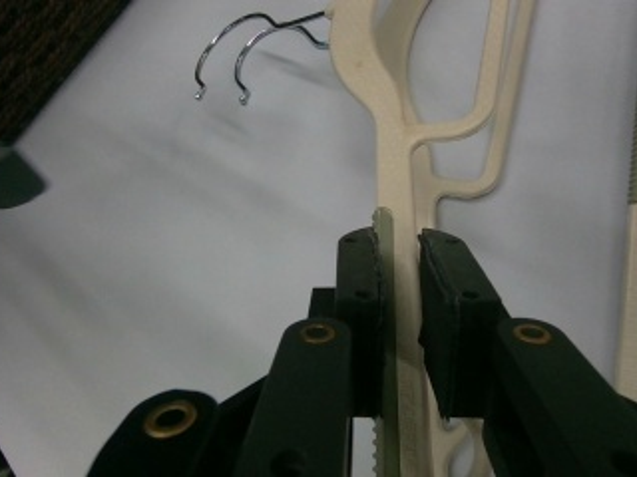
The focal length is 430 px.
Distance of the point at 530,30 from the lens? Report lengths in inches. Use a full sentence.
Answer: From the lens, the point at 530,30 is about 6.9in away.
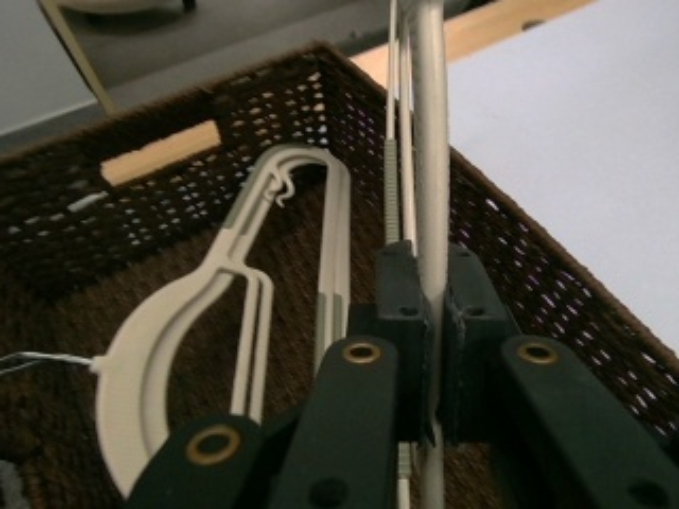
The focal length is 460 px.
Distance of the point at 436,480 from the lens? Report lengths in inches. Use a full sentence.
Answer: From the lens, the point at 436,480 is about 3.5in away.
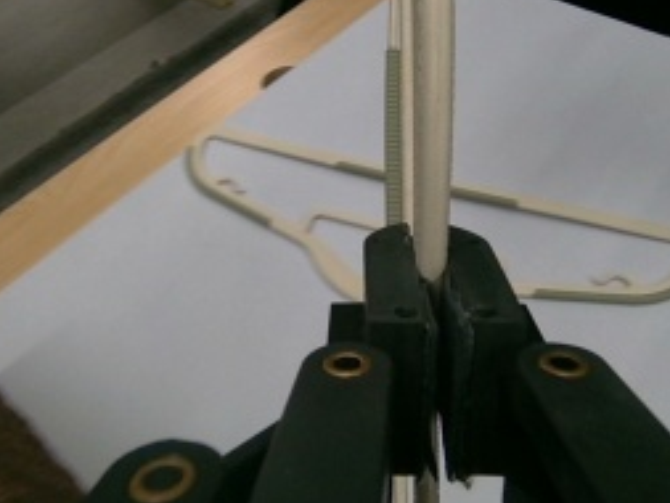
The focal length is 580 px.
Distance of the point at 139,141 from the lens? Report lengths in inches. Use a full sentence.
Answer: From the lens, the point at 139,141 is about 21.3in away.
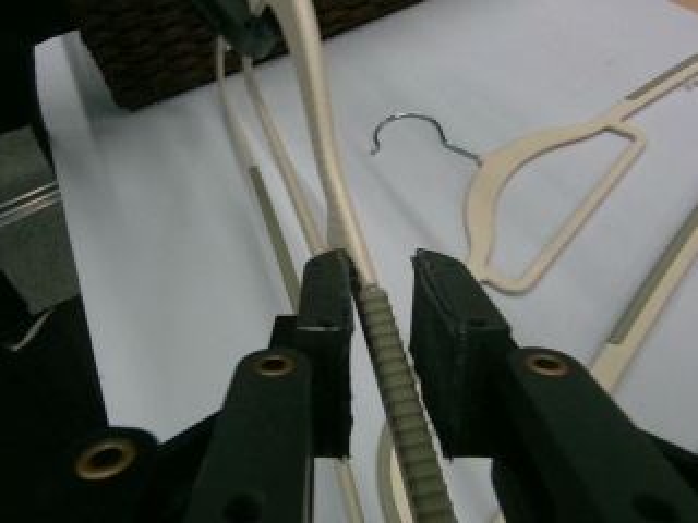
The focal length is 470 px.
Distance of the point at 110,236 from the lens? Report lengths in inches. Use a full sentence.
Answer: From the lens, the point at 110,236 is about 12.1in away.
